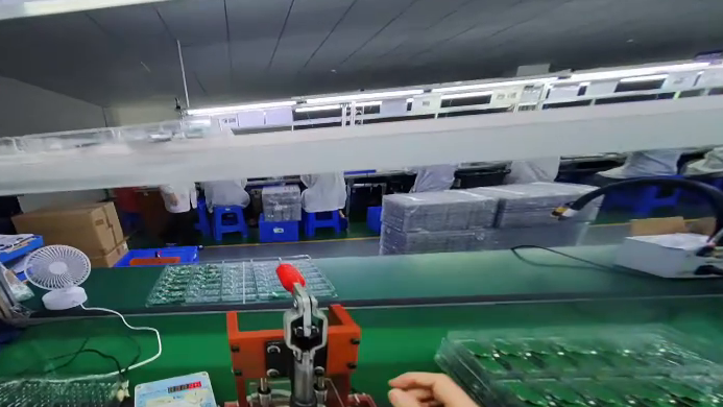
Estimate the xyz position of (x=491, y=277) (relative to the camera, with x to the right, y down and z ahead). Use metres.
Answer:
(0.411, 0.342, 1.332)

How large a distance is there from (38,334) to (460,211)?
2.491 meters

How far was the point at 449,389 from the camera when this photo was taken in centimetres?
30.1

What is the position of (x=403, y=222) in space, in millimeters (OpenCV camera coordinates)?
(252, 177, 2479)

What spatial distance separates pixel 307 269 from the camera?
1.006 m

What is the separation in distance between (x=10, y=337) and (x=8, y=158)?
0.768 metres

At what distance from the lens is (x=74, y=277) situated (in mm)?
655

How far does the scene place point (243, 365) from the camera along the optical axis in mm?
268

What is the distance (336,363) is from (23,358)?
29.37 inches

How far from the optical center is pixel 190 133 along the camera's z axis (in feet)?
0.970

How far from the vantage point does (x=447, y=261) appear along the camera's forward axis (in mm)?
1334

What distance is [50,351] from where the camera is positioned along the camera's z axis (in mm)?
494

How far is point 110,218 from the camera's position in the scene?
1904 mm

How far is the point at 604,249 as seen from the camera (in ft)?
4.788

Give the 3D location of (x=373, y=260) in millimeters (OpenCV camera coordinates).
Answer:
(44, 276, 1292)

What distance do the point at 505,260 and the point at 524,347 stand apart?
0.802m
